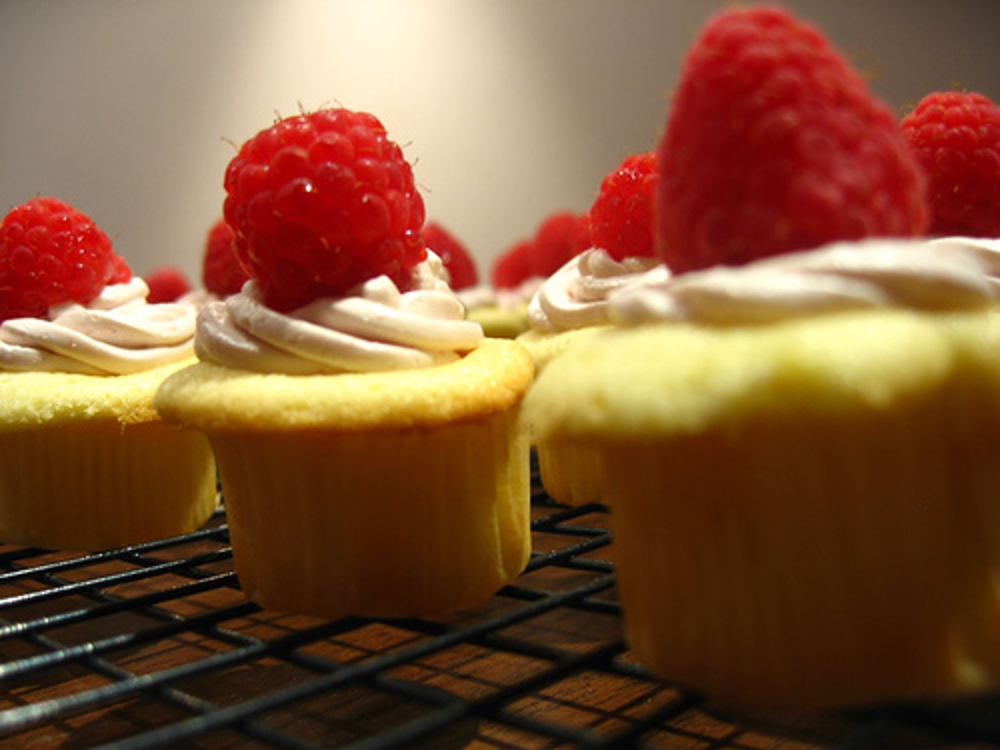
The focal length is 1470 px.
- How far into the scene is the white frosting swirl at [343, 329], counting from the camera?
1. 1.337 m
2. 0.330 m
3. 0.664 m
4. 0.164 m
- 4. 0.164 m
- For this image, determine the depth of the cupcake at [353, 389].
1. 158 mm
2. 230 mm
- 1. 158 mm
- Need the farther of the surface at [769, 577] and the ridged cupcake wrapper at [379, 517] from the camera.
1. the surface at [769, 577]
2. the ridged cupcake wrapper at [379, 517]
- 2. the ridged cupcake wrapper at [379, 517]
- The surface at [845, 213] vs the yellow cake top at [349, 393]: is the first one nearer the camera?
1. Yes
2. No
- 1. Yes
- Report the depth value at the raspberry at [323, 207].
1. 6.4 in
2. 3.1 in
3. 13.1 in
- 1. 6.4 in
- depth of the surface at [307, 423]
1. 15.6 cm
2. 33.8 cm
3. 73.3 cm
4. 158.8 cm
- 1. 15.6 cm
